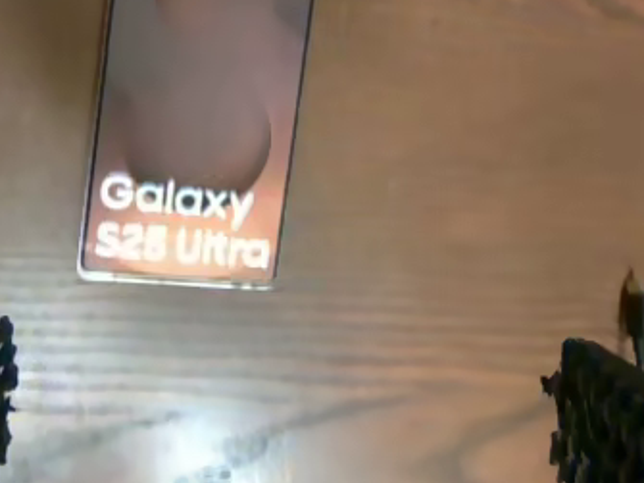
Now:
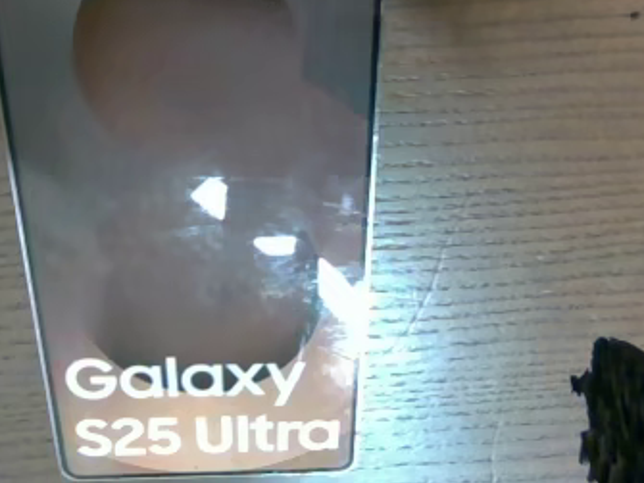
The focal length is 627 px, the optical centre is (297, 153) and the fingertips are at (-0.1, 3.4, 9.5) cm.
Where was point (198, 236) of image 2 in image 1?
[205, 100]
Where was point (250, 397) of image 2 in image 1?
[217, 219]
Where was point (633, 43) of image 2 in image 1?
[433, 36]
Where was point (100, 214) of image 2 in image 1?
[152, 77]
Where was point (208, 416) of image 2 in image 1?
[187, 231]
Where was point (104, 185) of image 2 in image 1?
[159, 58]
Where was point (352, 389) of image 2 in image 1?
[279, 220]
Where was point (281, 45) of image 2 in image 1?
out of view
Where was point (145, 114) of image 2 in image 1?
[189, 21]
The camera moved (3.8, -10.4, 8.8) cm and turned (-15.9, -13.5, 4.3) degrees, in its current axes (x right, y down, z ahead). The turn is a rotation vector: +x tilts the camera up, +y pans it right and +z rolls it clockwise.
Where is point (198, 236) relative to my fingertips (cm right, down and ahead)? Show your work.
Match in image 1: (205, 100)
Lens distortion: small
Without the rotation = (205, 100) rotated by (15.9, 13.5, -4.3) degrees = (342, -82)
Disparity in y = -82 - 236 = -318 px
Pixels from centre = -82 - 153 = -235 px
Depth = (focal length * move down - pixels from centre * move ahead) / disparity = (627 * (-10.4) - (-235) * 8.8) / (-318) = (-6520.8 - (-2068)) / (-318) = -4452.8 / (-318) = 14.0 cm
Right of the camera = (x - centre x) * depth / focal length = (198 - 297) * 14.0 / 627 = -2.2 cm
Down from the camera = (y - centre y) * depth / focal length = (236 - 153) * 14.0 / 627 = 1.9 cm
Offset = (right, down, depth) - fingertips = (-2.2, 1.9, 14.0) - (-0.1, 3.4, 9.5) = (-2.1, -1.5, 4.5) cm
Is that point where the fingertips would close? no
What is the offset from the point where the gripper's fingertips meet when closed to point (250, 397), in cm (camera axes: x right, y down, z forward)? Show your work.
Match in image 1: (217, 219)
Lens distortion: small
Without the rotation = (217, 219) rotated by (15.9, 13.5, -4.3) degrees = (365, 43)
Disparity in y = 43 - 397 = -354 px
Pixels from centre = 43 - 153 = -110 px
Depth = (focal length * move down - pixels from centre * move ahead) / disparity = (627 * (-10.4) - (-110) * 8.8) / (-354) = (-6520.8 - (-968)) / (-354) = -5552.8 / (-354) = 15.7 cm
Right of the camera = (x - centre x) * depth / focal length = (250 - 297) * 15.7 / 627 = -1.2 cm
Down from the camera = (y - centre y) * depth / focal length = (397 - 153) * 15.7 / 627 = 6.1 cm
Offset = (right, down, depth) - fingertips = (-1.2, 6.1, 15.7) - (-0.1, 3.4, 9.5) = (-1.1, 2.7, 6.2) cm
Is that point where the fingertips would close? no
